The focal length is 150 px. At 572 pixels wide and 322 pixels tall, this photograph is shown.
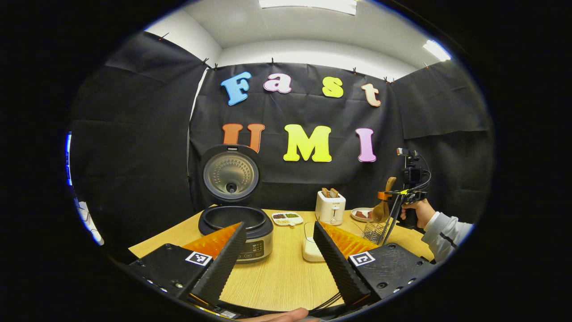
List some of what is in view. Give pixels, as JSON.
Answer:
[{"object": "holder", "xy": [372, 231]}]

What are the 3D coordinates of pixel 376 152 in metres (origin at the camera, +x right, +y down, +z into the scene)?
(0.710, -0.092, 0.933)

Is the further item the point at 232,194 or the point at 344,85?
the point at 344,85

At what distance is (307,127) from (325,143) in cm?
18.3

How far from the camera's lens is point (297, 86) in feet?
3.205

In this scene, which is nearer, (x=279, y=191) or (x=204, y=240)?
(x=204, y=240)

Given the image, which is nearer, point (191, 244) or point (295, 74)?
point (191, 244)

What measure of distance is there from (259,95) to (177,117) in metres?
0.635

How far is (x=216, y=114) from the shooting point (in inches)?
37.09

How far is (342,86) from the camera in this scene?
3.248 feet

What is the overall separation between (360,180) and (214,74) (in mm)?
1560

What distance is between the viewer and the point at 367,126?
95.3 centimetres

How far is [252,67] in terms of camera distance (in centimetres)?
94.3

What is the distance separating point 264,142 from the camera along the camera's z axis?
973mm

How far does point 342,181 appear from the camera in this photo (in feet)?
3.118

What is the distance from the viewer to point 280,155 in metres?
0.977

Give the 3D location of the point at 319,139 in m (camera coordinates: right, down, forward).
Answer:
(0.246, -0.186, 0.983)

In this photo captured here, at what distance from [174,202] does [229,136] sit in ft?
2.214
